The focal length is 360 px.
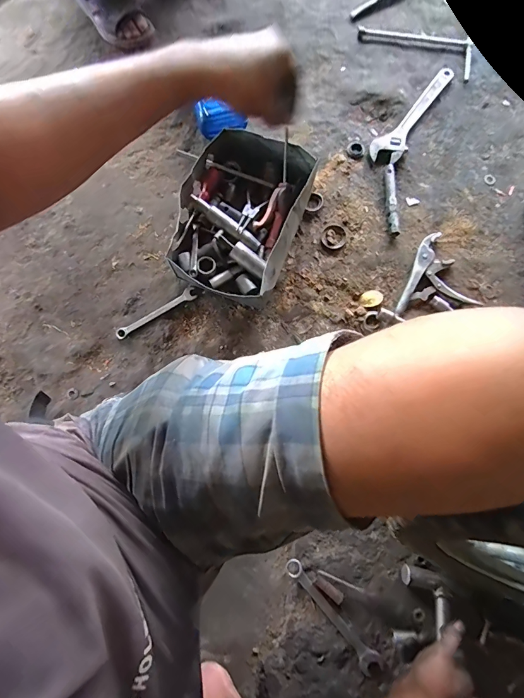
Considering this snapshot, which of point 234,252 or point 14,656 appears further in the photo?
point 234,252

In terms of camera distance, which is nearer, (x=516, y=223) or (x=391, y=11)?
(x=516, y=223)

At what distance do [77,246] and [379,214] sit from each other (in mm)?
658

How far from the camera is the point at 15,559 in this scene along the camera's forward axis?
155 mm

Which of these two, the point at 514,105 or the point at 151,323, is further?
the point at 514,105

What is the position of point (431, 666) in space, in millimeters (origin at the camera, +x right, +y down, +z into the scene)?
(221, 414, 463)

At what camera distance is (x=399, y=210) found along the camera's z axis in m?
0.768

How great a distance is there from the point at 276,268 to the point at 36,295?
0.521 meters

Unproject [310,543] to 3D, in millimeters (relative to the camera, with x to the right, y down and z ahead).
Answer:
(89, 361, 658)

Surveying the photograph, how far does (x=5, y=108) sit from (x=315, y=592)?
2.567 ft

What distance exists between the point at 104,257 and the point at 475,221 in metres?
0.804

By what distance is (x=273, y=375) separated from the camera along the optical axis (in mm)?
242

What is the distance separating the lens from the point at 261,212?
2.371ft

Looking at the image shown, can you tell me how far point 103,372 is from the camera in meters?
0.726

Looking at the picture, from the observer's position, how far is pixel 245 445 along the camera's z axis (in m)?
0.236

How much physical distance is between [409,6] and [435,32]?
10.9 centimetres

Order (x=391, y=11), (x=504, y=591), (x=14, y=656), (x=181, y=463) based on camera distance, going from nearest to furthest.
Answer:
(x=14, y=656) → (x=181, y=463) → (x=504, y=591) → (x=391, y=11)

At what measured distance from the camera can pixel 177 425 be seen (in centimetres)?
27.6

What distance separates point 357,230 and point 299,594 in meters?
0.723

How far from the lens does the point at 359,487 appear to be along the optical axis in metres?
0.197

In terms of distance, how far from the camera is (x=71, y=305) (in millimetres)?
756

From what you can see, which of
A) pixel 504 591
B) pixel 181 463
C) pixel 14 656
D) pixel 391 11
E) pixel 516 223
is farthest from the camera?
pixel 391 11

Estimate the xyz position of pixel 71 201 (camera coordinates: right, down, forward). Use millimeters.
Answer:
(-425, -330, 791)
